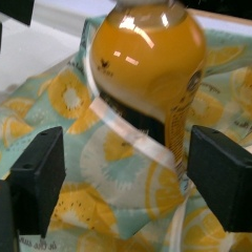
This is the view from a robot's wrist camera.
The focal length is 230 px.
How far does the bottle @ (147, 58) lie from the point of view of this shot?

Somewhere near 9.7 centimetres.

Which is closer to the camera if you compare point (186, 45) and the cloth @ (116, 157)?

Pretty sure it's point (186, 45).

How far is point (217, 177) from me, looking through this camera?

The camera is 8.2 centimetres from point (217, 177).

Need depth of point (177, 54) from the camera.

Depth: 9.8 centimetres.

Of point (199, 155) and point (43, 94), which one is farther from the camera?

Point (43, 94) is deeper.

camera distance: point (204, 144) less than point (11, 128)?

Yep.

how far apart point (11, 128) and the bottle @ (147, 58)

That's roughly 12.7 centimetres.

